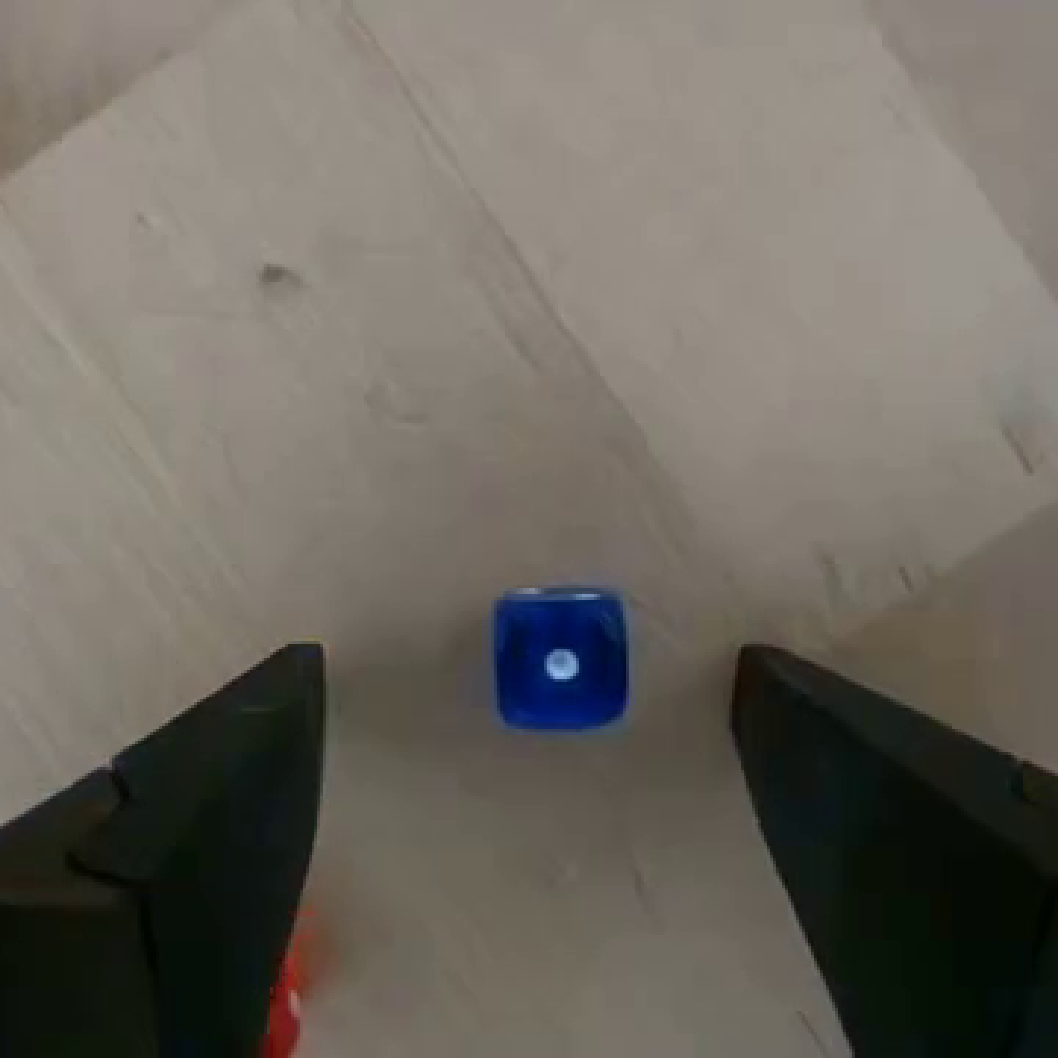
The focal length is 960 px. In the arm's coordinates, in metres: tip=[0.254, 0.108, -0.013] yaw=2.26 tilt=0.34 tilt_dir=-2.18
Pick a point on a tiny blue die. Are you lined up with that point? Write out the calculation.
Tiny blue die: at (559, 659)
Where the gripper would land: (547, 683)
Gap right in the image: about 0.001 m
Gap up in the image: about 0.004 m
Image right, in the arm's axes = (cos(yaw), sin(yaw)) = (cos(2.26), sin(2.26)) = (-0.636, 0.772)
Image up, in the arm's axes = (-sin(yaw), cos(yaw)) = (-0.772, -0.636)
Move = gap right * image right + gap up * image up = 0.001 * (-0.636, 0.772) + 0.004 * (-0.772, -0.636) = (-0.004, -0.002) m
New position = tip + move = (0.254, 0.108) + (-0.004, -0.002) = (0.250, 0.106) m
Distance to move = sqrt((-0.004)^2 + (-0.002)^2) = 0.004 m
Lined up (within 0.02 m)? 0.004 < 0.02, so yes
